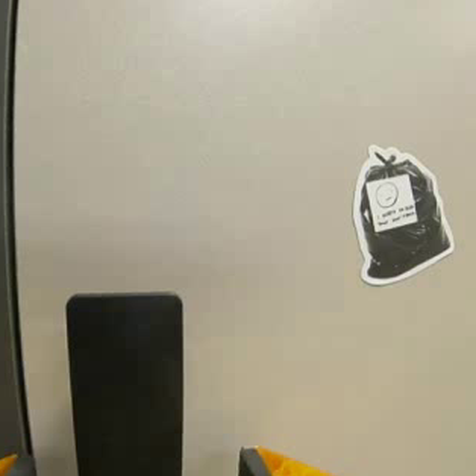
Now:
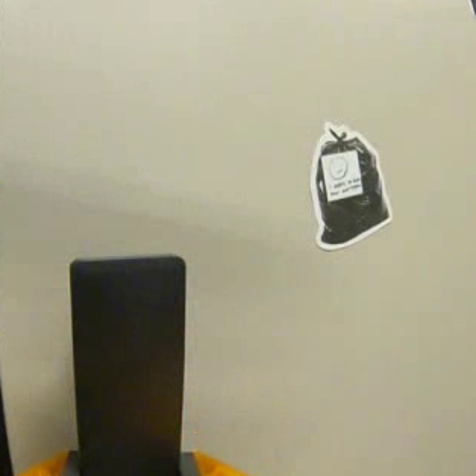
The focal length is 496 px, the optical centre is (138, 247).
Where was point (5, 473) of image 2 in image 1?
out of view
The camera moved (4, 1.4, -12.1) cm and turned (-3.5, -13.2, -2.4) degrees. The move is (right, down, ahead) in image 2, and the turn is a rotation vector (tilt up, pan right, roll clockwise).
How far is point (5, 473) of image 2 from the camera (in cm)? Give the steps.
In image 1: out of view, so can't triangulate
Depth by eye ≈ 76.0 cm
